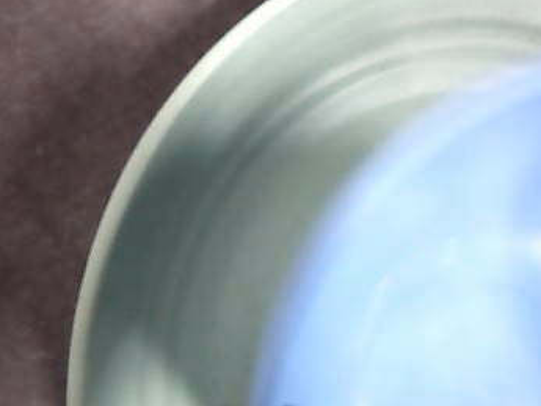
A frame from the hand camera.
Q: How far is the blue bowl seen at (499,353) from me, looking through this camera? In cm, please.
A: 16.0 cm.
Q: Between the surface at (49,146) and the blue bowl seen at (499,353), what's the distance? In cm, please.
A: 11.1 cm.
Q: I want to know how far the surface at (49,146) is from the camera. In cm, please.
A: 16.0 cm.
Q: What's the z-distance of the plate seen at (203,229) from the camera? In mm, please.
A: 158 mm.
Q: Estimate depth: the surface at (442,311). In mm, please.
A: 157 mm.
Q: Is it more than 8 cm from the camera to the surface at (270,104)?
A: Yep.
